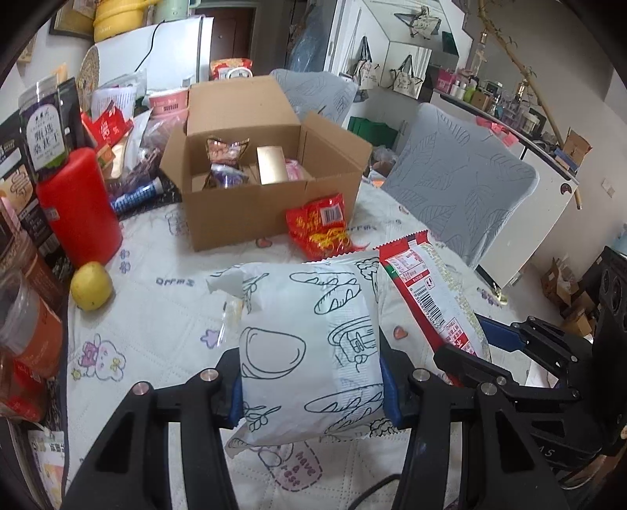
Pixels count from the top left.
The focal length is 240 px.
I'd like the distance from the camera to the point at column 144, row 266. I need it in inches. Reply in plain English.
9.9 in or so.

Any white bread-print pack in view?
Yes.

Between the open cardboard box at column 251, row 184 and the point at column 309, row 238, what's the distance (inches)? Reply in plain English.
It's about 3.7 in.

